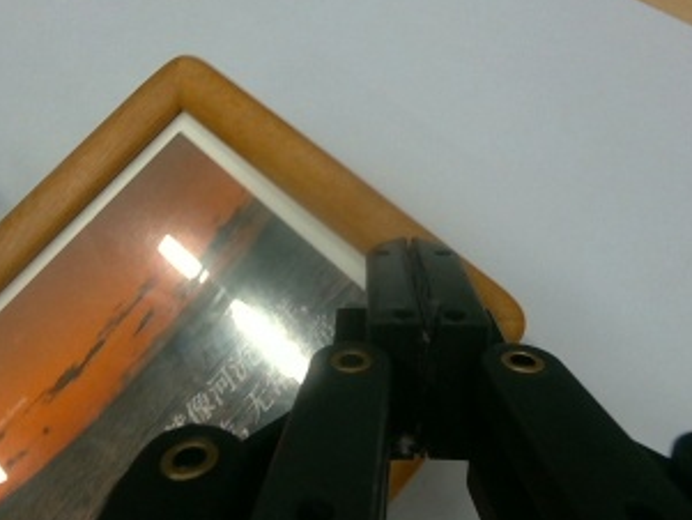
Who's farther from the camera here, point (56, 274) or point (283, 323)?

point (56, 274)

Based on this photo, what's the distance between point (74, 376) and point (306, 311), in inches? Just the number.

2.5

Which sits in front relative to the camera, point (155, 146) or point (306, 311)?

point (306, 311)

